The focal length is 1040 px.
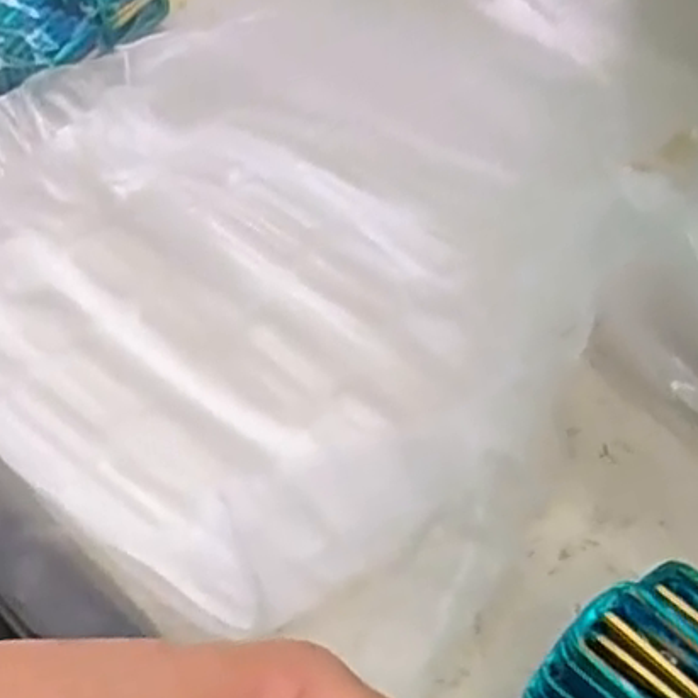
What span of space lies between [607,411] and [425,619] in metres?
0.130

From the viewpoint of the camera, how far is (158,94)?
48.9 cm

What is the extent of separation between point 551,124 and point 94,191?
0.201 m

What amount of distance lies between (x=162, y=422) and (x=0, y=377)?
0.225 ft

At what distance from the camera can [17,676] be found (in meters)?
0.219

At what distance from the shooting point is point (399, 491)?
1.146 feet

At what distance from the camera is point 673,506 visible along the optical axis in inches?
15.31

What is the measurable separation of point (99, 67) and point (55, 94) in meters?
0.030

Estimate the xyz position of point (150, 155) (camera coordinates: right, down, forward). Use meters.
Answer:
(-0.089, -0.087, 0.461)

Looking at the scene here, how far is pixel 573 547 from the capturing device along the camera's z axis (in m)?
0.374

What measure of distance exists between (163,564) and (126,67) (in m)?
0.258

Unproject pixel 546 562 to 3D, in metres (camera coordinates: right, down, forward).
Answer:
(0.068, 0.075, 0.370)

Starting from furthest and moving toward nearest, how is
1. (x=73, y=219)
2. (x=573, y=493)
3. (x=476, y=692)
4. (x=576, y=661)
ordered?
1. (x=73, y=219)
2. (x=573, y=493)
3. (x=476, y=692)
4. (x=576, y=661)

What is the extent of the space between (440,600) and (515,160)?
0.210 m

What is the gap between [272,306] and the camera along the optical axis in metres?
0.413

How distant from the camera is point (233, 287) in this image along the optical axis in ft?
1.366

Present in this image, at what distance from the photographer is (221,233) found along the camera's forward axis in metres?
0.426

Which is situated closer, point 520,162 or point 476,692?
point 476,692

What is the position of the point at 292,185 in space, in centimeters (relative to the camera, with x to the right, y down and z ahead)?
(-2.4, -6.9, 44.4)

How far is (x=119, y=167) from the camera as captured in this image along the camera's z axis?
457 millimetres

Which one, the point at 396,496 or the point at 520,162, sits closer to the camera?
the point at 396,496

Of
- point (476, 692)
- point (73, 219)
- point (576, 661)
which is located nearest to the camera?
point (576, 661)

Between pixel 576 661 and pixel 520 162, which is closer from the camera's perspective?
pixel 576 661
